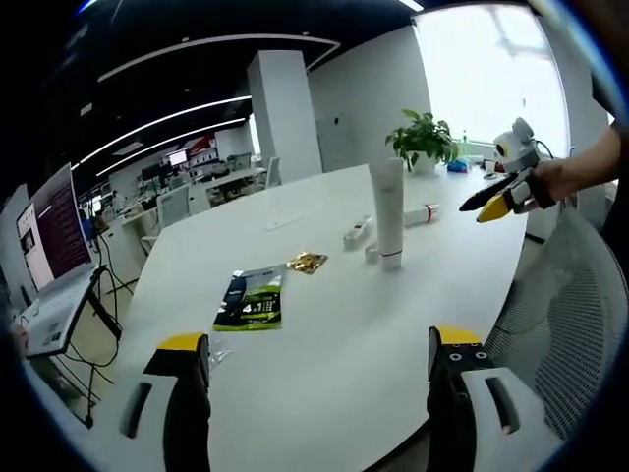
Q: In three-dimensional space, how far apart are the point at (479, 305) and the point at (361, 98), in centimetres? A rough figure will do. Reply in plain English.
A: The distance separating the point at (479, 305) and the point at (361, 98) is roughly 339 cm.
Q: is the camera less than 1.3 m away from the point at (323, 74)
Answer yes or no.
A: no
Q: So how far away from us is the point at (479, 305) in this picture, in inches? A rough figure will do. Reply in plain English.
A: From the lens, the point at (479, 305) is about 9 in away.
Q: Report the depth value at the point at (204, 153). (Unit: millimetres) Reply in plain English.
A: From the viewpoint of this photo, the point at (204, 153) is 4920 mm away.
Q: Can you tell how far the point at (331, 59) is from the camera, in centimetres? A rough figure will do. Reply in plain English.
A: From the viewpoint of this photo, the point at (331, 59) is 276 cm away.
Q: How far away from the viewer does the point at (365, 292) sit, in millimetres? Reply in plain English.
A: The point at (365, 292) has a depth from the camera of 316 mm.
